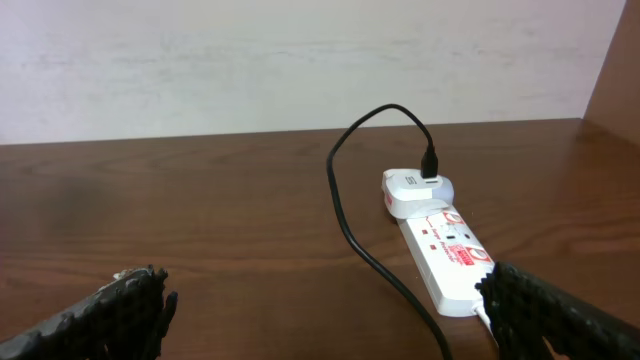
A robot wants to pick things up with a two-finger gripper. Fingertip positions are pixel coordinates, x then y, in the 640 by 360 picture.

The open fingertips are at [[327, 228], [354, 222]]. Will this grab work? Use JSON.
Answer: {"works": true}

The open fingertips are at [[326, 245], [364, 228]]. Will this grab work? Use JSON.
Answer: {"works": true}

